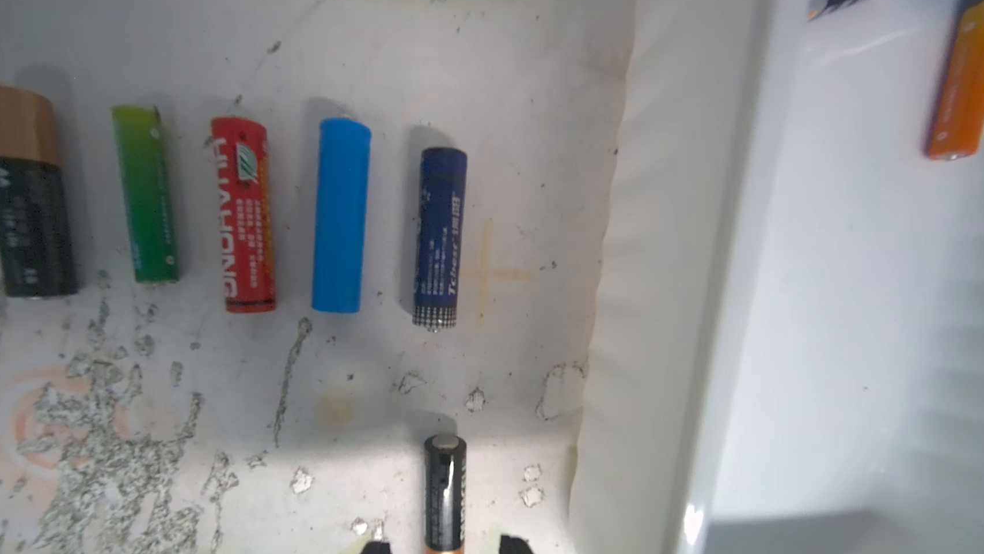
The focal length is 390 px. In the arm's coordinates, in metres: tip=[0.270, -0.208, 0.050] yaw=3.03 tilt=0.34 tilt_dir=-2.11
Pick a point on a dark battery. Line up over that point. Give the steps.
Dark battery: pixel (443, 169)
Going straight down, the gripper lands at: (434, 481)
Error right in the picture ≈ 0.003 m
Error up in the picture ≈ 0.086 m
Picture right, in the arm's axes = (cos(yaw), sin(yaw)) = (cos(3.03), sin(3.03)) = (-0.994, 0.111)
Picture up, in the arm's axes = (-sin(yaw), cos(yaw)) = (-0.111, -0.994)
Move = error right * picture right + error up * picture up = 0.003 * (-0.994, 0.111) + 0.086 * (-0.111, -0.994) = (-0.013, -0.085) m
Target = tip + move = (0.270, -0.208) + (-0.013, -0.085) = (0.257, -0.293) m
Length of the move = sqrt((-0.013)^2 + (-0.085)^2) = 0.086 m
Lined up before moving (within 0.02 m)? 0.086 >= 0.02, so no
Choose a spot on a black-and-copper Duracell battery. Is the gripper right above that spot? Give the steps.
Black-and-copper Duracell battery: pixel (16, 131)
Going straight down, the gripper lands at: (434, 481)
Error right in the picture ≈ -0.101 m
Error up in the picture ≈ 0.093 m
Picture right, in the arm's axes = (cos(yaw), sin(yaw)) = (cos(3.03), sin(3.03)) = (-0.994, 0.111)
Picture up, in the arm's axes = (-sin(yaw), cos(yaw)) = (-0.111, -0.994)
Move = error right * picture right + error up * picture up = -0.101 * (-0.994, 0.111) + 0.093 * (-0.111, -0.994) = (0.090, -0.104) m
Target = tip + move = (0.270, -0.208) + (0.090, -0.104) = (0.360, -0.312) m
Length of the move = sqrt(0.090^2 + (-0.104)^2) = 0.138 m
Lined up (within 0.02 m)? 0.138 >= 0.02, so no
